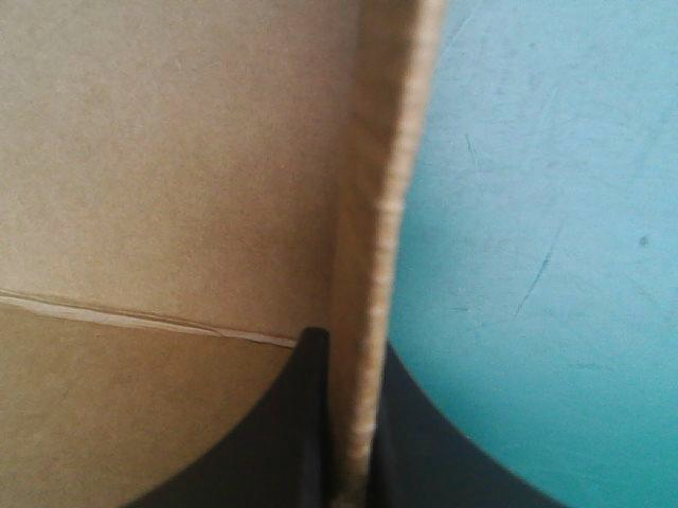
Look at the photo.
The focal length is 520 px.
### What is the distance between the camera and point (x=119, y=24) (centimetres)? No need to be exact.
19 cm

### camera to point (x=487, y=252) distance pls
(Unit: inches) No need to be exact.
8 in

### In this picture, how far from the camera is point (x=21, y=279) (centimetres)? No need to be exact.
21 cm

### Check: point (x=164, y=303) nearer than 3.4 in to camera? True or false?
false

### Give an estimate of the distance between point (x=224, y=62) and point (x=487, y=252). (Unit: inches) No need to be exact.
5 in

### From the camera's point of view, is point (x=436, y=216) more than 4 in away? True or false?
true

